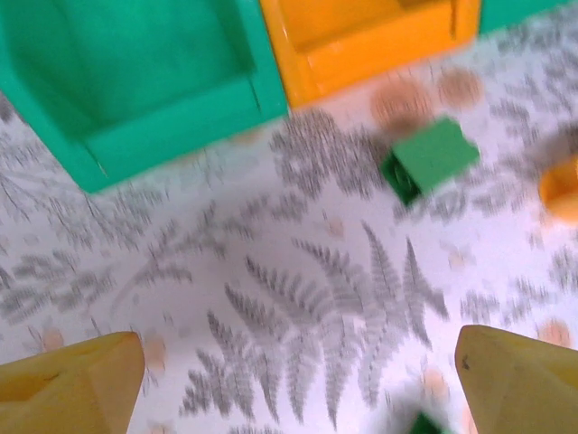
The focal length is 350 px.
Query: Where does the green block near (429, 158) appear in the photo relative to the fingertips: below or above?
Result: above
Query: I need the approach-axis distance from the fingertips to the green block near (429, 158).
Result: ~0.114 m
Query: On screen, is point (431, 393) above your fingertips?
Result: no
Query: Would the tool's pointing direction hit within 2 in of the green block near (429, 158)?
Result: no
